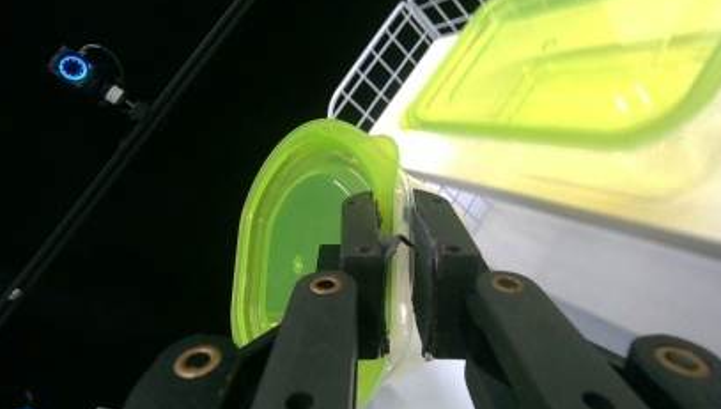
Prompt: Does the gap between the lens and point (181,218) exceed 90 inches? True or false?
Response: false

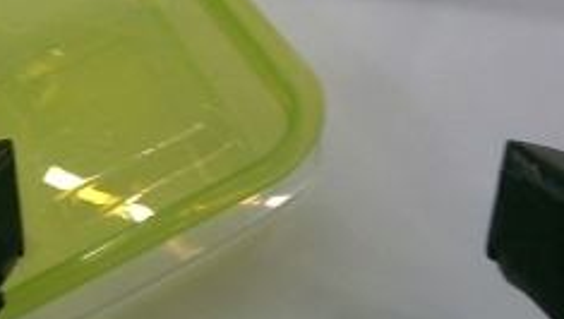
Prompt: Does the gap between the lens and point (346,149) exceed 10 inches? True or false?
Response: false

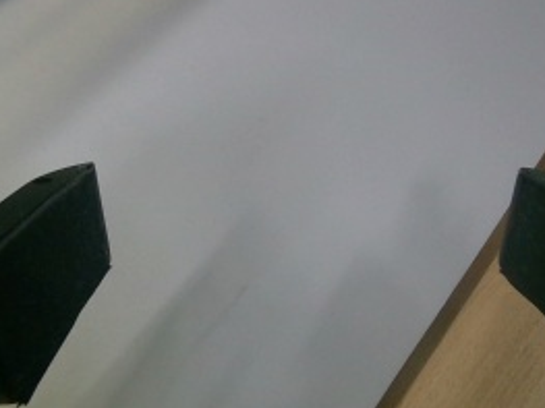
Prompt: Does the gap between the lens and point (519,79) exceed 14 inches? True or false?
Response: false

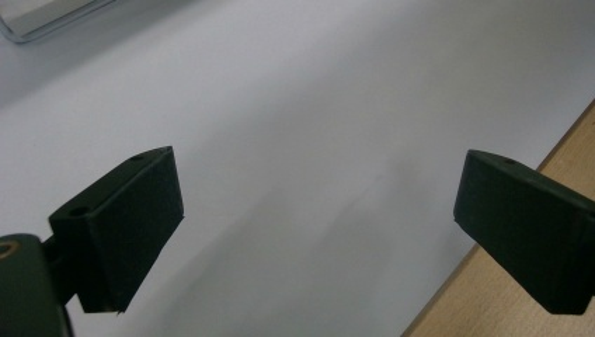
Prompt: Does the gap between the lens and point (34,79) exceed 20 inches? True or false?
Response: false

